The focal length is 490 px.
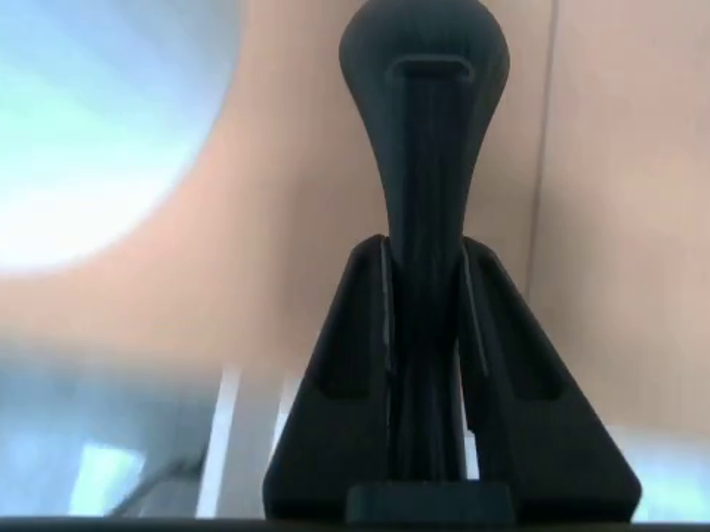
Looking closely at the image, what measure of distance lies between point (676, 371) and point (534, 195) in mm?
75

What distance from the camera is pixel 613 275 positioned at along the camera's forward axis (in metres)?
0.16

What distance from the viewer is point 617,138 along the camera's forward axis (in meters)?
0.17

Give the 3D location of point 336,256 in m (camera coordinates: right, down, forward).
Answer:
(-0.006, -0.003, 0.175)

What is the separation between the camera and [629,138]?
17.0 cm

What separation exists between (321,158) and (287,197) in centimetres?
1.9

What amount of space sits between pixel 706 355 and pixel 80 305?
0.22 metres

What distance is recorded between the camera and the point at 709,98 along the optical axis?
0.551 feet

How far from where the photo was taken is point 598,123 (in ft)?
0.57

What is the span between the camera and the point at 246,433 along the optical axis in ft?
0.55

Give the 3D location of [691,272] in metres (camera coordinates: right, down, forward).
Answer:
(0.114, 0.002, 0.156)

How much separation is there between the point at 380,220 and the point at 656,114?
0.357ft

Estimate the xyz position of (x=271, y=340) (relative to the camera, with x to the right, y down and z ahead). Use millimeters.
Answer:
(-29, 26, 172)

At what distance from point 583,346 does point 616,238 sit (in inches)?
1.57

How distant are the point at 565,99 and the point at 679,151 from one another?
0.04 meters

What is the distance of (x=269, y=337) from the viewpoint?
17.2 cm

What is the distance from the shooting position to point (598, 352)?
155 mm

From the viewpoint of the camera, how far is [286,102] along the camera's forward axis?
0.19m
